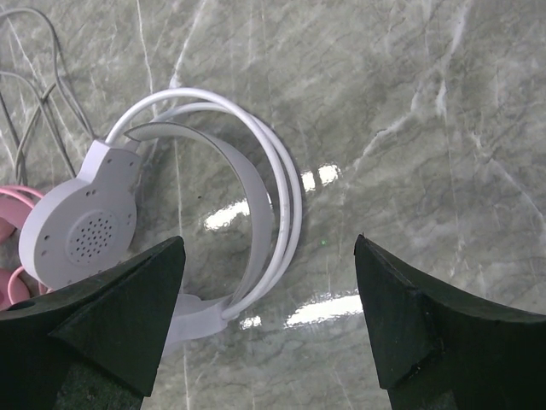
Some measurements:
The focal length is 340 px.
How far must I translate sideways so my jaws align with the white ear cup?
Left: 15.7 centimetres

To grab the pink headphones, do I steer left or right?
Left

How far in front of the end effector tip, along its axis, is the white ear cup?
Approximately 6.9 centimetres

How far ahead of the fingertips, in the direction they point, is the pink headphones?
Approximately 13.5 centimetres

